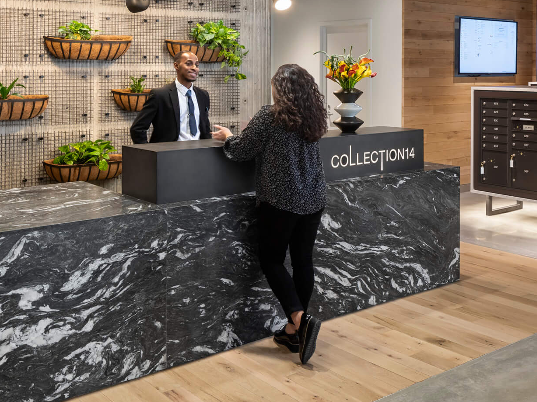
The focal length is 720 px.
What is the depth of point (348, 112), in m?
4.484
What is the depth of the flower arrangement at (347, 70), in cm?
447.7
